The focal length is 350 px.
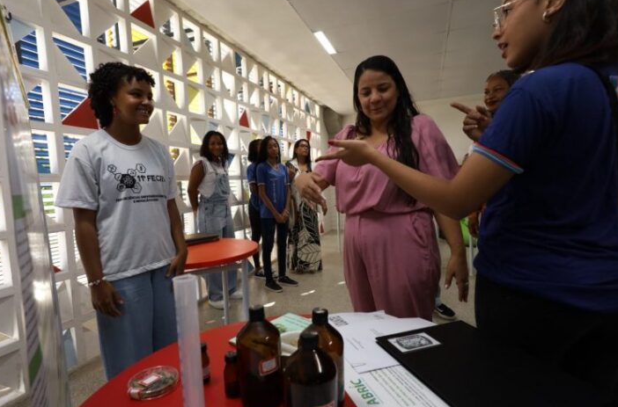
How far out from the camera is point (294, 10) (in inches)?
122

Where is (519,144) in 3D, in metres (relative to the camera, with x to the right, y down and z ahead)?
(0.39, -0.11, 0.65)

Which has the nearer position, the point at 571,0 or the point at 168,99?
the point at 571,0

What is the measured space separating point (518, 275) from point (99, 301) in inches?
51.6

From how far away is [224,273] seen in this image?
2226 millimetres

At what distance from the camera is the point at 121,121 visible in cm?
137

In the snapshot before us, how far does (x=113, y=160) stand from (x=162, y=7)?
7.44 feet

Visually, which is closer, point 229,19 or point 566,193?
point 566,193

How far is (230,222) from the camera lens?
131 inches

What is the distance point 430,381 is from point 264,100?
14.9 feet

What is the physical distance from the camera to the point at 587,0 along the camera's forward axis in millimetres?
698

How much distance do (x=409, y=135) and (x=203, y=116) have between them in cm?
267

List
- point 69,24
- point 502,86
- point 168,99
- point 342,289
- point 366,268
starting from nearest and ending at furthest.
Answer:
point 366,268 < point 502,86 < point 69,24 < point 168,99 < point 342,289

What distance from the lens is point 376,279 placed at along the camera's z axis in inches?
46.2

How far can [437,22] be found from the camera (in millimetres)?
3423

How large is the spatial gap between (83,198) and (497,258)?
1.31 metres

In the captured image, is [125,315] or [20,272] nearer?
[20,272]

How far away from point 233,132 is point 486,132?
11.7ft

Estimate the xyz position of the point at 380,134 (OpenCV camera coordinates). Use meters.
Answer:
(0.26, -0.25, 1.26)

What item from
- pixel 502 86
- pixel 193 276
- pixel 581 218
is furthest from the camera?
pixel 502 86

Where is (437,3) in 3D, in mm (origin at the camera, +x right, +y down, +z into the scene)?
(1092, -1717, 3039)

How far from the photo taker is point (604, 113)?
65cm

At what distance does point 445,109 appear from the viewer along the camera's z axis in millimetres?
7381
